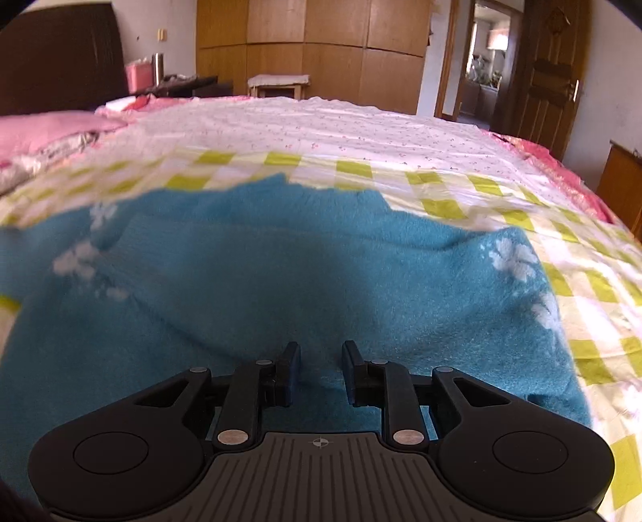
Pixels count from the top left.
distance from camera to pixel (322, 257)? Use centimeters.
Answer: 23.3 centimeters
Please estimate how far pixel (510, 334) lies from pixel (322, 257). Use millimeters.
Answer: 150 millimeters
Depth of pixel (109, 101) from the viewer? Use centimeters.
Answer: 93.1 centimeters
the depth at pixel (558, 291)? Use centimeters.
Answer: 24.5 centimeters
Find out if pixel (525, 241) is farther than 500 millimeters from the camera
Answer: no
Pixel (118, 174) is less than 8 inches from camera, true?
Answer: no
